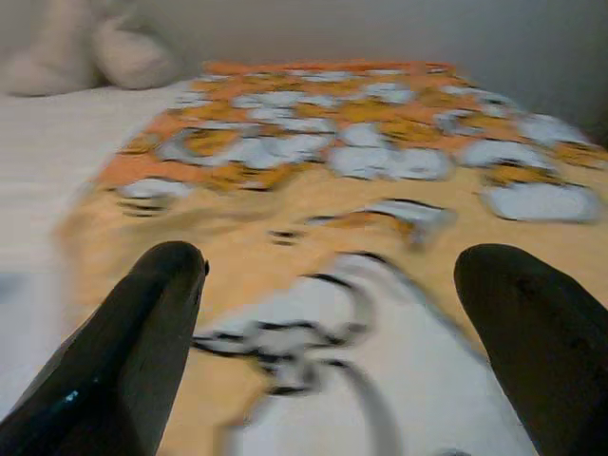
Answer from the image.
Could you work out the distance between pixel 502,340 and pixel 209,232? Measure in inches. No need to be exact.
Answer:
14
At what distance from the camera does pixel 502,340 appear? Measure in inches. No need to be exact.
Answer:
3
Okay, pixel 207,188 versus pixel 209,232: which one's closer to the camera?
Answer:
pixel 209,232
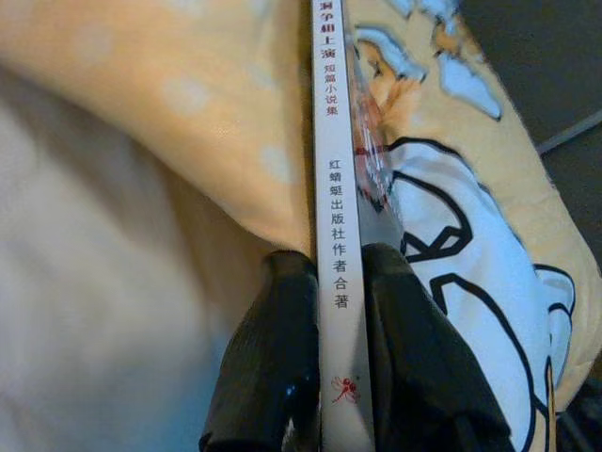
Could you work out the distance between pixel 493,216 and pixel 489,407? Measure in inches. No need to be exact.
Answer:
8
At what distance from the camera does pixel 493,216 appear? Measure in inches. No need to be exact.
Answer:
10
Okay, pixel 321,347 versus pixel 412,183: which one's closer to the camera?
Answer:
pixel 321,347
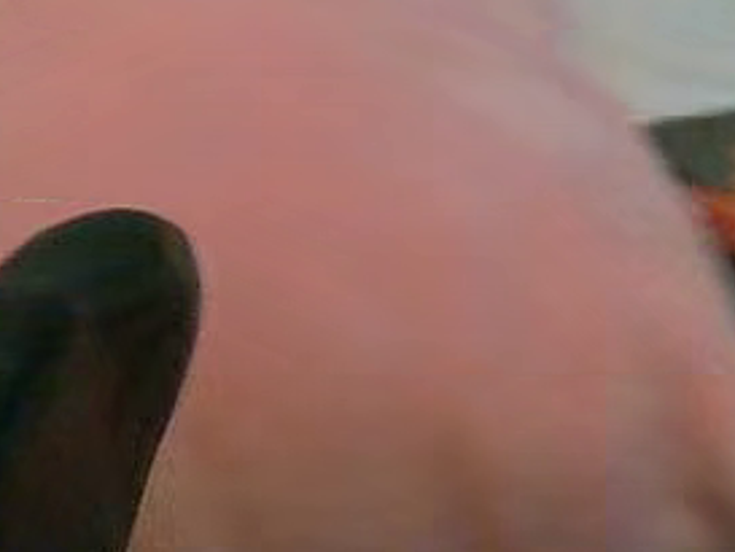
Could you work out the distance between pixel 442,545 and pixel 402,84? Measure in inches. No need to be exact.
Answer:
4
At what distance from the camera does pixel 553,531 appear? Measure in inches. No need to be exact.
Answer:
7
Okay, pixel 254,146 versus pixel 57,434: which one's closer to the camera?
Answer:
pixel 57,434
